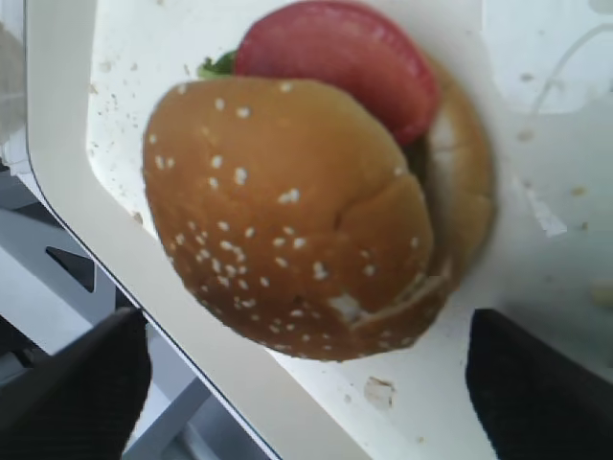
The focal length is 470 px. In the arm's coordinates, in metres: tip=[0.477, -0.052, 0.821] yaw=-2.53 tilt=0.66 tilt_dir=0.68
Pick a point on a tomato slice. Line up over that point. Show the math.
Tomato slice: pixel (344, 57)
Going straight down, the gripper lands at: (311, 342)
Gap right in the image: about -0.003 m
Gap up in the image: about 0.068 m
Image right, in the arm's axes = (cos(yaw), sin(yaw)) = (cos(-2.53), sin(-2.53)) = (-0.819, -0.574)
Image up, in the arm's axes = (-sin(yaw), cos(yaw)) = (0.574, -0.819)
Move = gap right * image right + gap up * image up = -0.003 * (-0.819, -0.574) + 0.068 * (0.574, -0.819) = (0.041, -0.054) m
Goal = tip + move = (0.477, -0.052) + (0.041, -0.054) = (0.518, -0.106) m
Distance to move = sqrt(0.041^2 + (-0.054)^2) = 0.068 m
Already lined up (within 0.02 m)? 0.068 >= 0.02, so no
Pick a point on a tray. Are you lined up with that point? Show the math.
Tray: pixel (56, 164)
Going straight down, the gripper lands at: (311, 342)
Gap right in the image: about -0.174 m
Gap up in the image: about 0.006 m
Image right, in the arm's axes = (cos(yaw), sin(yaw)) = (cos(-2.53), sin(-2.53)) = (-0.819, -0.574)
Image up, in the arm's axes = (-sin(yaw), cos(yaw)) = (0.574, -0.819)
Move = gap right * image right + gap up * image up = -0.174 * (-0.819, -0.574) + 0.006 * (0.574, -0.819) = (0.146, 0.095) m
Goal = tip + move = (0.477, -0.052) + (0.146, 0.095) = (0.623, 0.043) m
Distance to move = sqrt(0.146^2 + 0.095^2) = 0.174 m
Lined up (within 0.02 m)? 0.174 >= 0.02, so no
